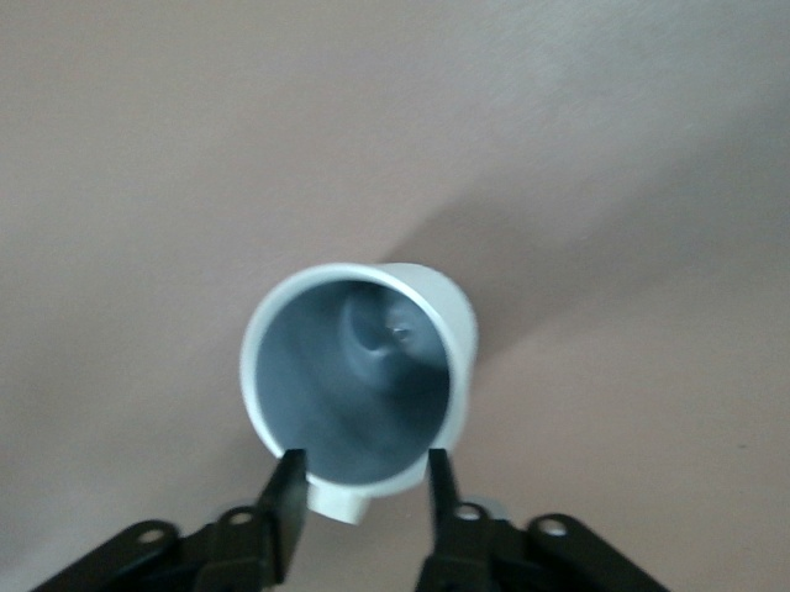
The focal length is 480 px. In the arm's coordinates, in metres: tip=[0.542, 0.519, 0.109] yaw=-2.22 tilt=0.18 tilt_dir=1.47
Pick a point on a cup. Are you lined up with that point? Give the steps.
Cup: at (358, 352)
Where the gripper would land: (398, 387)
Offset right in the image ≈ -0.020 m
Offset up in the image ≈ 0.017 m
Image right, in the arm's axes = (cos(yaw), sin(yaw)) = (cos(-2.22), sin(-2.22)) = (-0.605, -0.797)
Image up, in the arm's axes = (-sin(yaw), cos(yaw)) = (0.797, -0.605)
Move = offset right · image right + offset up · image up = -0.020 · (-0.605, -0.797) + 0.017 · (0.797, -0.605) = (0.026, 0.006) m
New position = tip + move = (0.542, 0.519) + (0.026, 0.006) = (0.568, 0.525) m
Distance to move = √(0.026² + 0.006²) = 0.027 m
Lined up (within 0.02 m)? 0.027 ≥ 0.02, so no
